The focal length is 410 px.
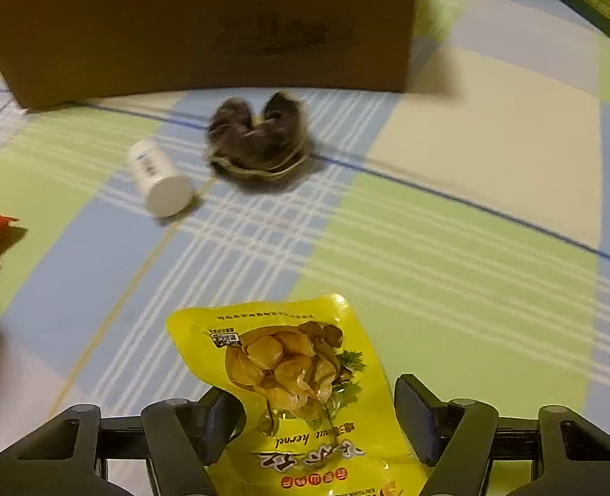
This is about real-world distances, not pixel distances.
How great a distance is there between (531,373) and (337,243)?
0.11m

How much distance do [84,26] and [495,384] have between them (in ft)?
1.09

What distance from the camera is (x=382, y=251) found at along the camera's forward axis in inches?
7.95

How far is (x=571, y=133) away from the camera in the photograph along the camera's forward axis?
247 millimetres

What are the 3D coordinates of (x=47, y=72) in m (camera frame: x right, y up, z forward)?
(-0.209, 0.147, 0.275)

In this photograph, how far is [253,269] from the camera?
0.659 ft

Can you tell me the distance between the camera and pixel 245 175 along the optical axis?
220 millimetres

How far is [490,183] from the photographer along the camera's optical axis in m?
0.22

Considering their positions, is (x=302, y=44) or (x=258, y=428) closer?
(x=258, y=428)

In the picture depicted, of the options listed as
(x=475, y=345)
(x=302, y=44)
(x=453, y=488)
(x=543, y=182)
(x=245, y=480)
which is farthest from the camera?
(x=302, y=44)

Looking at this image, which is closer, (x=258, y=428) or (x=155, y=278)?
(x=258, y=428)

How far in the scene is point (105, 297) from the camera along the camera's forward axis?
196 mm

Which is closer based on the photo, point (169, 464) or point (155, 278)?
point (169, 464)

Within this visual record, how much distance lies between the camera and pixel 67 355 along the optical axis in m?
0.18

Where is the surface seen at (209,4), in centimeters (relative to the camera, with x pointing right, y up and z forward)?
(-6.0, 15.4, 22.8)

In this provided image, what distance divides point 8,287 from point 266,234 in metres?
0.16

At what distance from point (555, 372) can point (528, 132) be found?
164 millimetres

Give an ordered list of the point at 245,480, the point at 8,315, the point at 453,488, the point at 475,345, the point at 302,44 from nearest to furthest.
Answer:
the point at 453,488, the point at 245,480, the point at 475,345, the point at 8,315, the point at 302,44

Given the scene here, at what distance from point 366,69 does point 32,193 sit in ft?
0.80

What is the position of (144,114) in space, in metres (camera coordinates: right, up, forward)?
(-0.117, 0.099, 0.283)

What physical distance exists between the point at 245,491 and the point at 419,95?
0.26 metres

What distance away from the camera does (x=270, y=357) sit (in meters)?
0.13

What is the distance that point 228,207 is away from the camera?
0.22 meters
